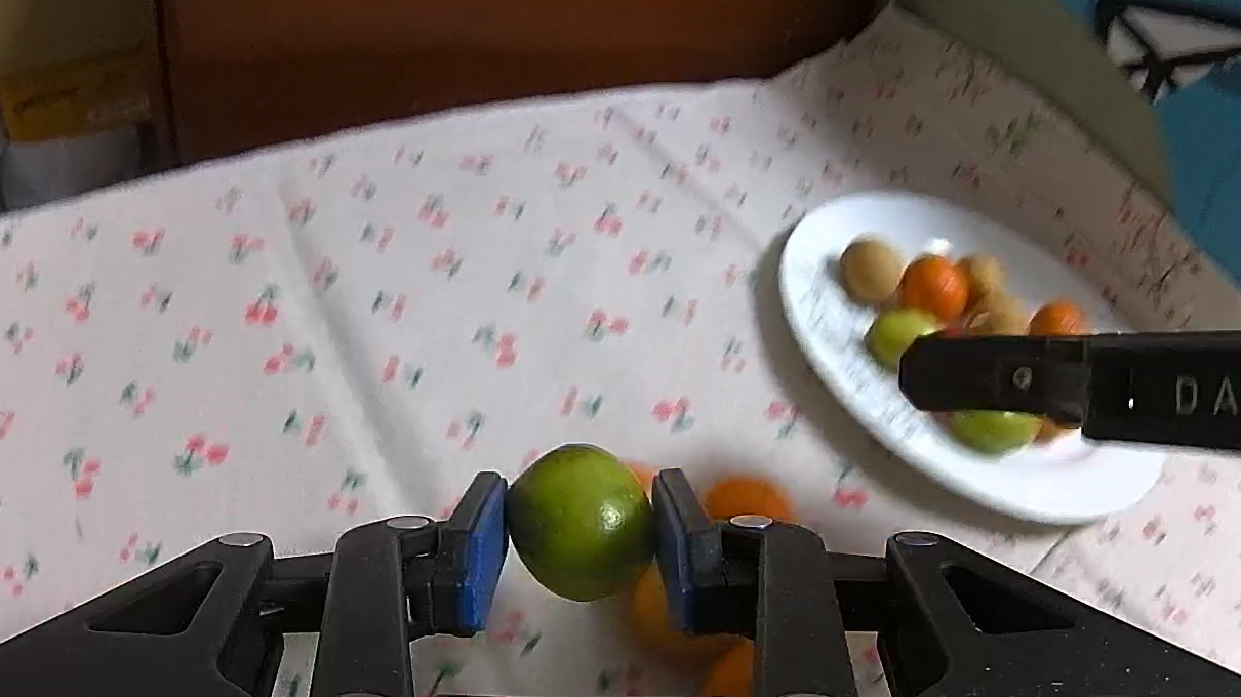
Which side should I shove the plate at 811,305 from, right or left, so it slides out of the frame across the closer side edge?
left

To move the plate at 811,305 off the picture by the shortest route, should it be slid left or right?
right

